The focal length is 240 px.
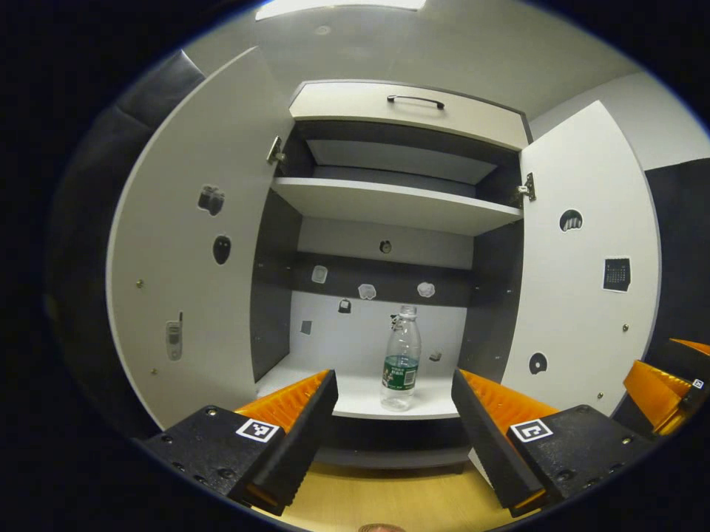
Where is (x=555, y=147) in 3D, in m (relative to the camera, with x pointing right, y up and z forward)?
(0.313, 0.230, 0.233)

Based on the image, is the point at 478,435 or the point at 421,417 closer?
the point at 478,435

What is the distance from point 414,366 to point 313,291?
345 millimetres

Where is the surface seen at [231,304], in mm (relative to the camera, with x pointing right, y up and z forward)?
(-170, -56, 287)

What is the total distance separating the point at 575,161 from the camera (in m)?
0.19

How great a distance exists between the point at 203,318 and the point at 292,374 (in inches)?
12.45

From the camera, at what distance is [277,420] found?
8.2 centimetres

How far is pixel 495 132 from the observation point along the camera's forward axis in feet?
1.14

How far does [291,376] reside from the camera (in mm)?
454

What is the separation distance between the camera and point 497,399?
8.8 centimetres

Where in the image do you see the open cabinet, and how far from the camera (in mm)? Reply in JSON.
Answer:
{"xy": [396, 207], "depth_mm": 453}

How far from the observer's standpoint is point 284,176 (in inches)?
16.32

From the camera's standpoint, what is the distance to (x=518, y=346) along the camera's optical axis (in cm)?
29.5

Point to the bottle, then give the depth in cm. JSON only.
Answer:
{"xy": [401, 358], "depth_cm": 34.7}

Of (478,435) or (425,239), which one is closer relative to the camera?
(478,435)

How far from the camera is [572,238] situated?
0.21 m

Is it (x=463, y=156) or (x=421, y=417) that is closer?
(x=421, y=417)

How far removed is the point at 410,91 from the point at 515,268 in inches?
18.73

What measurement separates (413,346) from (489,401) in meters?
0.27
